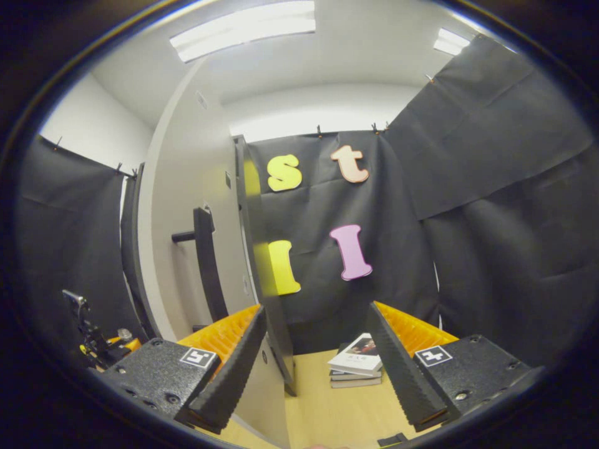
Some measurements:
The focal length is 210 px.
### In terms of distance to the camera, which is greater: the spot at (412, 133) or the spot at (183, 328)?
spot at (412, 133)

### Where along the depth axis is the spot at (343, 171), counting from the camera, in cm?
100.6

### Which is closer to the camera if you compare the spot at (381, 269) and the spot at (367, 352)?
spot at (367, 352)

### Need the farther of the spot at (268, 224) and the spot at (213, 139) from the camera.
spot at (268, 224)

